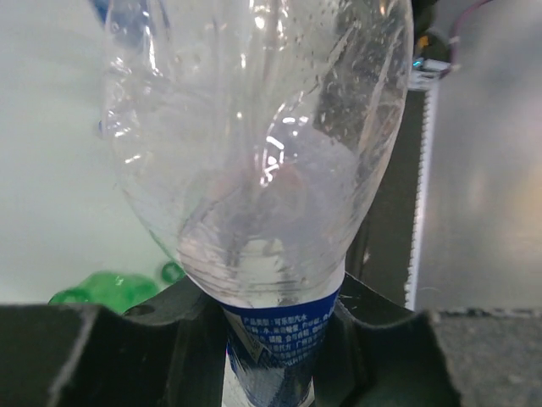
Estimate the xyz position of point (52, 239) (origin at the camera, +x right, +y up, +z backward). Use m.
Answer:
(-0.291, -0.044, -0.431)

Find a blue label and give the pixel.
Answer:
(279, 331)

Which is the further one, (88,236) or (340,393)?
(88,236)

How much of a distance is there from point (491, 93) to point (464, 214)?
0.627ft

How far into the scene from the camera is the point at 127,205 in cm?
44.2

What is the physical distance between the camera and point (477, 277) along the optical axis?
0.416 m

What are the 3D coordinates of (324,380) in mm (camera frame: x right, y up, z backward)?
(14, -47, -88)

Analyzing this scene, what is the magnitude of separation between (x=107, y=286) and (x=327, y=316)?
0.912 feet

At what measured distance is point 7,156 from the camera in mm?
458

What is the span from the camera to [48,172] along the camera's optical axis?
0.453 meters

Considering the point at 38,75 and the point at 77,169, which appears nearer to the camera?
the point at 77,169

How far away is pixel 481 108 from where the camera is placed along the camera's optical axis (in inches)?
18.59

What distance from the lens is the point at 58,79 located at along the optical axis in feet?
1.597

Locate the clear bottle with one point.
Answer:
(262, 153)

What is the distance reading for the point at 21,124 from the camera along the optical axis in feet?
1.541

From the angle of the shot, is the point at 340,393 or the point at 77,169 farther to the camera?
the point at 77,169

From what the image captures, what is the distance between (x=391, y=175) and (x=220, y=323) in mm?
394

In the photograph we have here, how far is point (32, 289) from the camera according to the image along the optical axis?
41.6 centimetres

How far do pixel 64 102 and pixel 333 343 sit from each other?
545 mm
